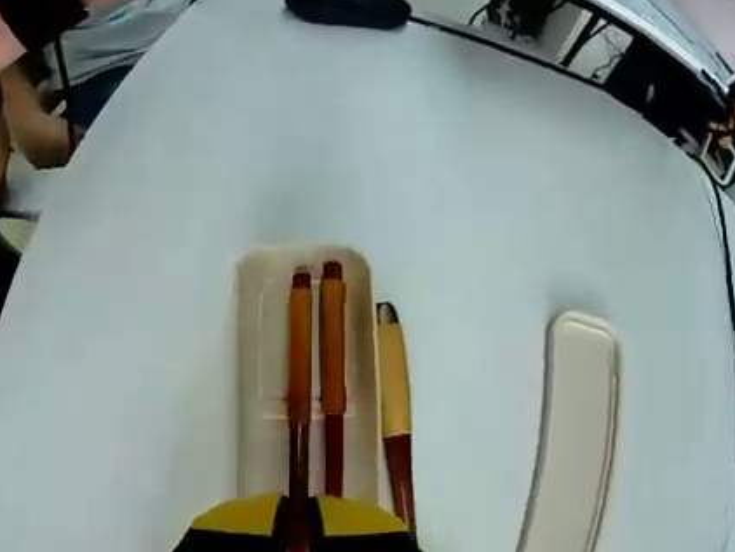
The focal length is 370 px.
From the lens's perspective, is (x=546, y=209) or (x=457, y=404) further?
(x=546, y=209)

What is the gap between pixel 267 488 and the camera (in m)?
0.12

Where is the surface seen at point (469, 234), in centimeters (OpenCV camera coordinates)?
(5.2, -2.2, 18.3)

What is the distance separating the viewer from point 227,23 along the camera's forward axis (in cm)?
23.6

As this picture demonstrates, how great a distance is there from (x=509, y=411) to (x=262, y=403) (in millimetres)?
109

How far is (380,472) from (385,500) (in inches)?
0.48

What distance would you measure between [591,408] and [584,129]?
0.22 meters

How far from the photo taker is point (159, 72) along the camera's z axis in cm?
20.3

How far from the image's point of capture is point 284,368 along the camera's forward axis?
0.14 metres

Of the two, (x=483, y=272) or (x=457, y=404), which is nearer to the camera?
(x=457, y=404)

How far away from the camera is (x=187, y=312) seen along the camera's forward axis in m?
0.14

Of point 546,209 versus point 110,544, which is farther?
point 546,209

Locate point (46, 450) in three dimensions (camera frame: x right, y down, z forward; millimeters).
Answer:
(-143, 75, 104)

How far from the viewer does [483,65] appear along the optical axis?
10.10 inches

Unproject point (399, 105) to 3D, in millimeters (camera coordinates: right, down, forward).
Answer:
(24, -107, 214)

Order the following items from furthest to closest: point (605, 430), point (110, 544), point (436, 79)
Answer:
point (436, 79) → point (605, 430) → point (110, 544)

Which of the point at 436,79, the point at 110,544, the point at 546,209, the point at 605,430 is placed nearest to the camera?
the point at 110,544

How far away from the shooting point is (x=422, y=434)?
0.463 feet

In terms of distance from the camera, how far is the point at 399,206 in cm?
18.2

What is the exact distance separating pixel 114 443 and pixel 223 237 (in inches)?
4.15

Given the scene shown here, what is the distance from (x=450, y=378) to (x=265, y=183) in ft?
0.41

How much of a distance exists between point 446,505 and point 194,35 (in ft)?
1.14

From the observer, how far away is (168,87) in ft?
0.64
